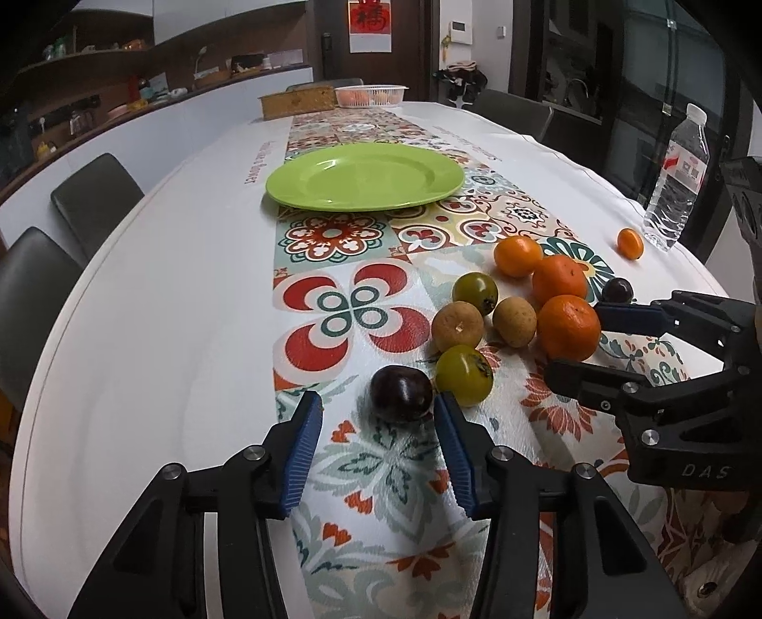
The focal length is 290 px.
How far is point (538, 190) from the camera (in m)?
0.312
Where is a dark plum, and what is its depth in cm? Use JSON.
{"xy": [401, 394], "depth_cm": 11.7}
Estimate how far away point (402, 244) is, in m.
0.219
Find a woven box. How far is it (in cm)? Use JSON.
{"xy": [298, 101], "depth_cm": 75.2}
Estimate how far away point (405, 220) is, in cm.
24.6
